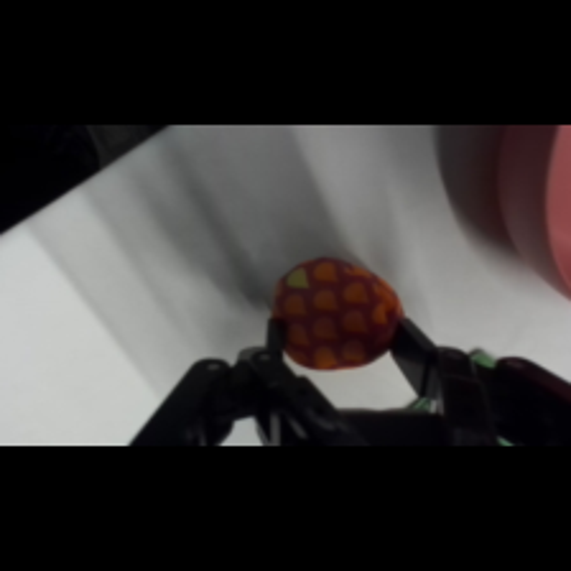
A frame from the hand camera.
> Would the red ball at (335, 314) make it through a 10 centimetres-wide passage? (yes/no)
yes
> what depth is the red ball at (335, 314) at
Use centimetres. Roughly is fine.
roughly 14 centimetres
